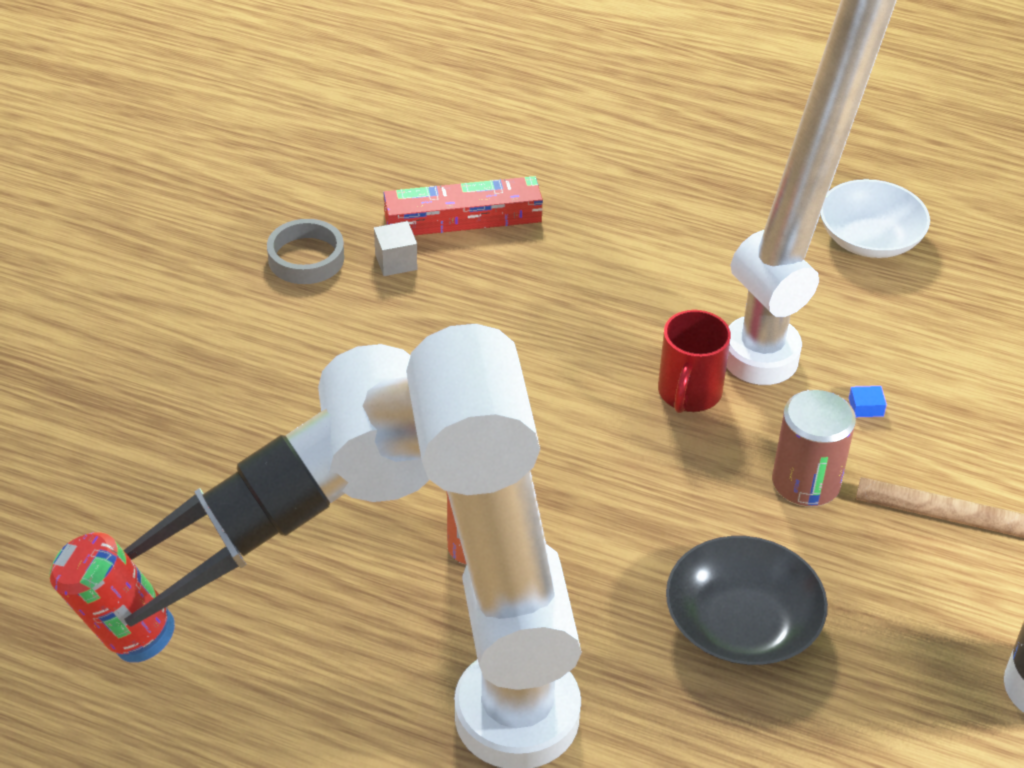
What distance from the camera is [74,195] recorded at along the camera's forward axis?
2.24 metres

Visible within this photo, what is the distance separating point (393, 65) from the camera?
8.034ft

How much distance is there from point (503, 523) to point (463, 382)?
15.1 centimetres

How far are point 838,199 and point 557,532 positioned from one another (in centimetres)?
63.3

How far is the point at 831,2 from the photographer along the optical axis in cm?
257.6

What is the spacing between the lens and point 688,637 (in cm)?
174.2

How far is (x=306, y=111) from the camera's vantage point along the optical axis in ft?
7.79

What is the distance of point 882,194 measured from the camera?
2237mm

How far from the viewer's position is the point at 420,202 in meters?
2.19

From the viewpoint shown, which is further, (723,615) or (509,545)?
(723,615)

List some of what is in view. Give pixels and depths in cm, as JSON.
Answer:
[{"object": "bowl", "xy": [746, 600], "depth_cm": 181.4}]

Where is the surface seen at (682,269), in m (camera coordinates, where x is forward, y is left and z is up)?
(2.169, -0.206, 0.139)

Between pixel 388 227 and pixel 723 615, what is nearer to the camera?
pixel 723 615

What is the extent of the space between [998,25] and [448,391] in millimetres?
1490

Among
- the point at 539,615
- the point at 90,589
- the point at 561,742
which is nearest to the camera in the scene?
the point at 90,589

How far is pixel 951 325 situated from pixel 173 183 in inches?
38.41

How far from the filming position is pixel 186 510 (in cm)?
151.6

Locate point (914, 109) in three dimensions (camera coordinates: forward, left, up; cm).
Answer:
(240.1, -54.0, 36.8)
